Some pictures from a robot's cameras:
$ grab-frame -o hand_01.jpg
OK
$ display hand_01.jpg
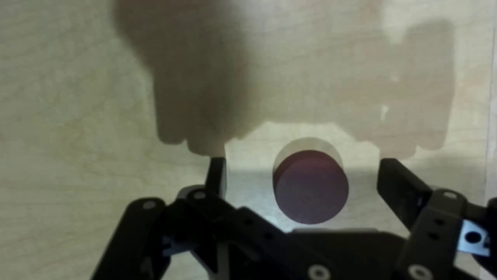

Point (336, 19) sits 14.1 centimeters from the camera.
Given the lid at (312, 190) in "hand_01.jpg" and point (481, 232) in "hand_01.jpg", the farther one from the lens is the lid at (312, 190) in "hand_01.jpg".
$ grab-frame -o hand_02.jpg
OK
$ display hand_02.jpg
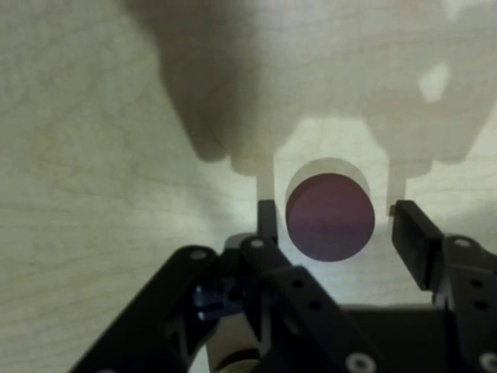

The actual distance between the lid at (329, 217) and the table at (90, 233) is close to 11.4 centimeters.
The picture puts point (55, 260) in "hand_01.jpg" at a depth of 17.7 centimeters.
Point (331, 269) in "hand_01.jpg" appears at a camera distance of 7.1 centimeters.
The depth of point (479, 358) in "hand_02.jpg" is 6.9 centimeters.
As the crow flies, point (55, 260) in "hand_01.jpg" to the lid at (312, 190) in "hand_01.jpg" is 16.3 centimeters.
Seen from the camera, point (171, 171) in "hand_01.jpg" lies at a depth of 16.2 centimeters.
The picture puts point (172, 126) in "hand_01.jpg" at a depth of 15.5 centimeters.
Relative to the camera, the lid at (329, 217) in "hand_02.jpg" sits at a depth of 16.1 centimeters.
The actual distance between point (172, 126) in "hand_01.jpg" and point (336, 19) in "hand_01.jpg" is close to 10.1 centimeters.
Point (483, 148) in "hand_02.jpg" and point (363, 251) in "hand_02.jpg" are 7.2 centimeters apart.
